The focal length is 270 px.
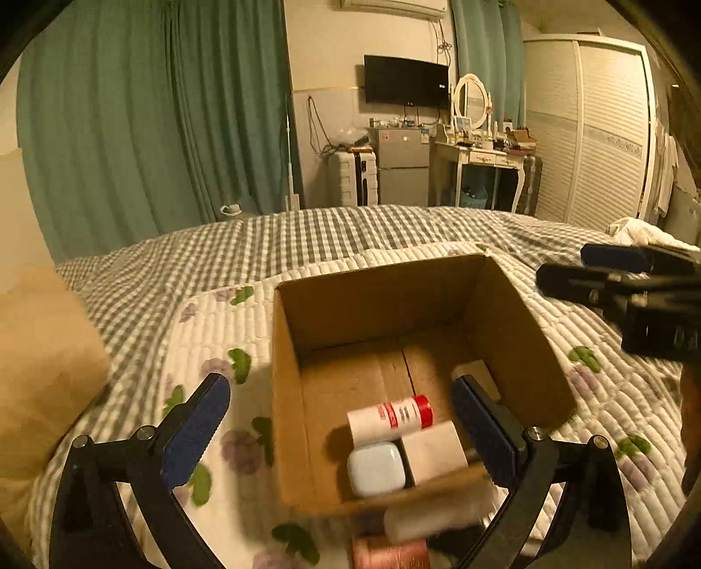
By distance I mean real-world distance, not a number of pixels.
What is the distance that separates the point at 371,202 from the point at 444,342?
1.711 m

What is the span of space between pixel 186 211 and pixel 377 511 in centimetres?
216.3

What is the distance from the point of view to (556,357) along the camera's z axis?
16.2cm

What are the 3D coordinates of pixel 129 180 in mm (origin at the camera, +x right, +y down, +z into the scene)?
(-1095, -625, 975)

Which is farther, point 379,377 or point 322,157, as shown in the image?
point 322,157

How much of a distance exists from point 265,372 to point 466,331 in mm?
247

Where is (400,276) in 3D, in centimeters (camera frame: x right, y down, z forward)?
(5.8, -2.3, 25.4)

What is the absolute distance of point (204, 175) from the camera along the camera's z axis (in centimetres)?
187.6

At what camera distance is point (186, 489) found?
0.162 metres

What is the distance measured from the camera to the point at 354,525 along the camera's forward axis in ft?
0.578

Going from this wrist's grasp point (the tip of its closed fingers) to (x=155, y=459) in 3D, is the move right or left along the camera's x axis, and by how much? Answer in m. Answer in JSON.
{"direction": "left", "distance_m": 0.051}

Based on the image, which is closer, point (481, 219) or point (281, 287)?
point (281, 287)

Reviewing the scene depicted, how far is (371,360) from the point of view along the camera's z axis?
0.298 meters

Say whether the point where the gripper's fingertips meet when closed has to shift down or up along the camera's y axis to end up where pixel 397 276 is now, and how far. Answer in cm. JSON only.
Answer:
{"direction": "up", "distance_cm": 5.8}

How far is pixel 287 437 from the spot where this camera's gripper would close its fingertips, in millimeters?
79

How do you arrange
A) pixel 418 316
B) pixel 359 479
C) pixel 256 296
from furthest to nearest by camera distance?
pixel 256 296 > pixel 418 316 > pixel 359 479

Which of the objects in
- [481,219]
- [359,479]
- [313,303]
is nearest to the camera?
[359,479]

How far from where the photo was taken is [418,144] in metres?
1.677

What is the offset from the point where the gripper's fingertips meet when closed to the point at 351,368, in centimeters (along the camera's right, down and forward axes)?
(1.3, 4.1, 16.2)

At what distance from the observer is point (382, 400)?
26.5 cm

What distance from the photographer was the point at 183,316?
13.30 inches

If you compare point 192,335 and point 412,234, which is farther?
point 412,234

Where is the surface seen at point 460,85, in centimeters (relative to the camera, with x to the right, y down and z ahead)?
(103.2, -183.5, 157.7)

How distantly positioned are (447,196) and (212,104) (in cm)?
211.2

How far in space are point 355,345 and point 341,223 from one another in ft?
0.918

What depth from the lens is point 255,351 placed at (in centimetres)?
31.1

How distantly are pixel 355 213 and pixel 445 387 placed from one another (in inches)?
15.40
